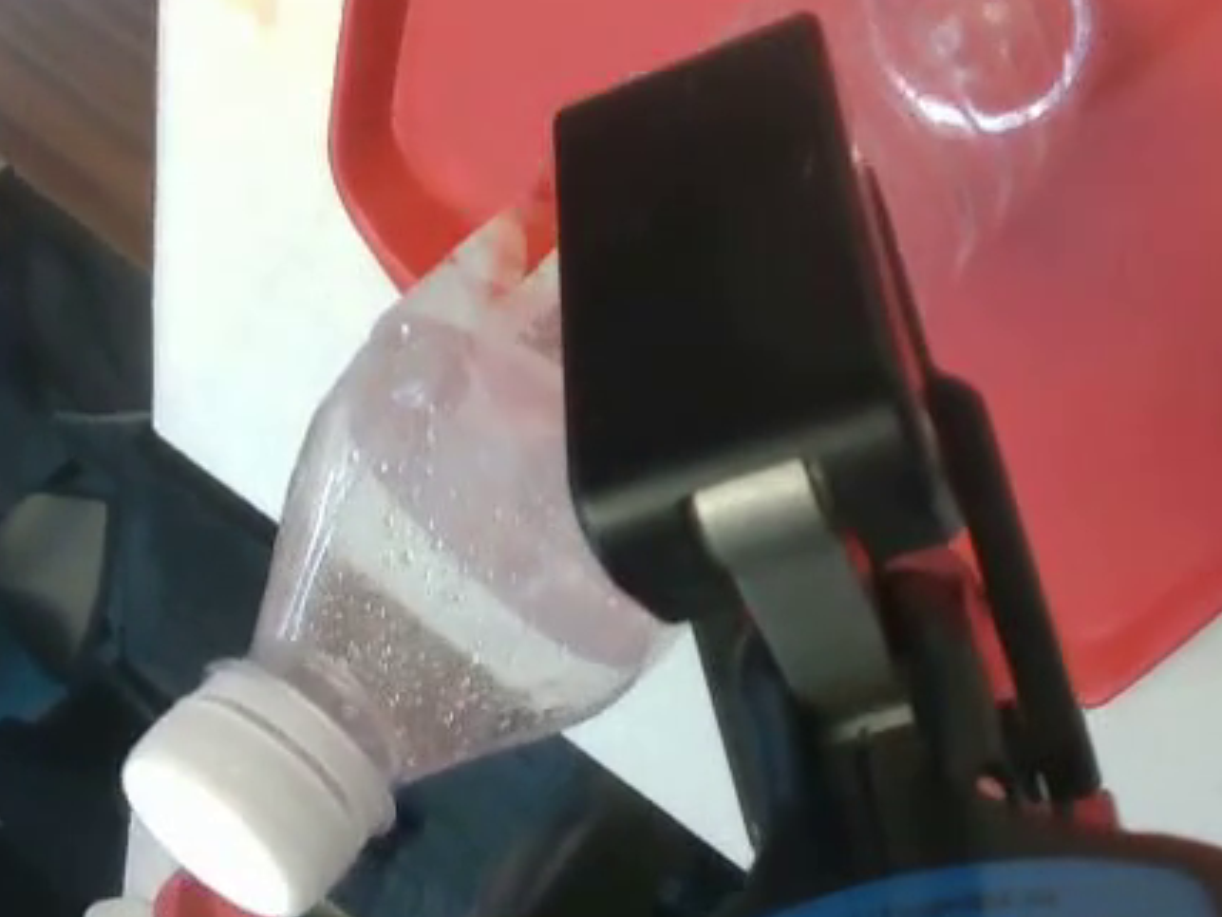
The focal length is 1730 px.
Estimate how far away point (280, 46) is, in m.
0.486
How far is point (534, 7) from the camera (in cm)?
41.9
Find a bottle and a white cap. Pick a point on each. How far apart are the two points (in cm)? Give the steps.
Bottle: at (440, 627), depth: about 23.4 cm
White cap: at (249, 784), depth: about 22.6 cm
Offset across the image: about 3.1 cm
Depth offset = 23.4 - 22.6 = 0.8 cm
Distance = sqrt(offset across the image^2 + depth offset^2) = sqrt(3.1^2 + 0.8^2) = 3.2 cm
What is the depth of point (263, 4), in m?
0.477
